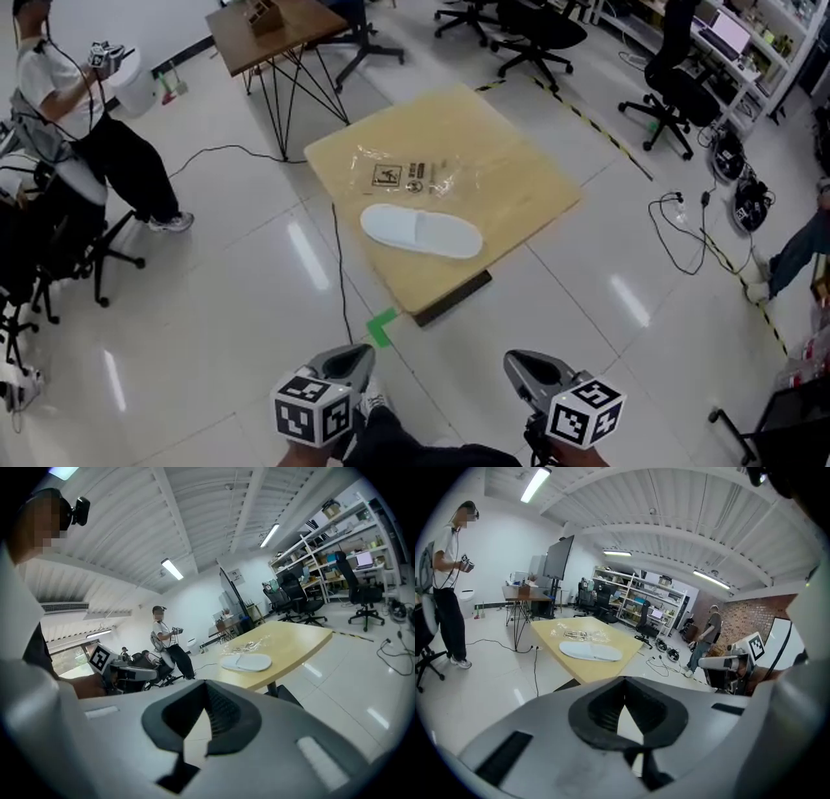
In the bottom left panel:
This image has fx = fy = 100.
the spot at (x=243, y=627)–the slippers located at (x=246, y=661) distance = 2.4 metres.
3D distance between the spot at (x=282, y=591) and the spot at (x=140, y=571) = 3.6 metres.
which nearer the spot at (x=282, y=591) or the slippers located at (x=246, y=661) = The slippers located at (x=246, y=661).
